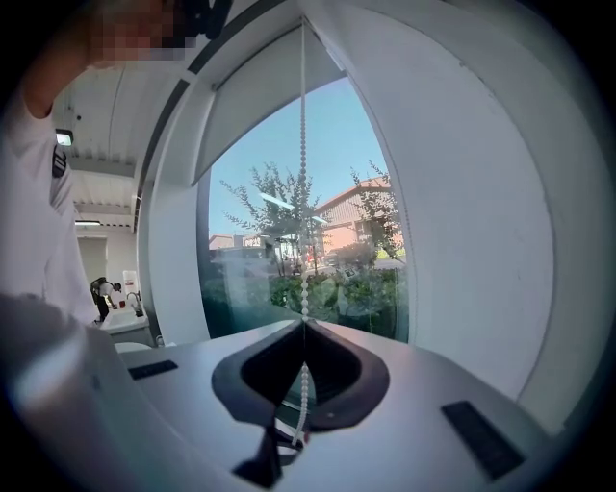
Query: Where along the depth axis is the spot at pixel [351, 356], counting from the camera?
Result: About 6.4 centimetres from the camera.
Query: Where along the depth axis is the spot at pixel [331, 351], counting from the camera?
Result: About 7.6 centimetres from the camera.
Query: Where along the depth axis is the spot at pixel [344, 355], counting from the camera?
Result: About 6.9 centimetres from the camera.
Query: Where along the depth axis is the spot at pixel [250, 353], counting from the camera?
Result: About 6.3 centimetres from the camera.
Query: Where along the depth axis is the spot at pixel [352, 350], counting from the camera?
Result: About 6.6 centimetres from the camera.
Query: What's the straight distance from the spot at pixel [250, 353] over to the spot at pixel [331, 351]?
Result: Roughly 4.6 centimetres in a straight line.
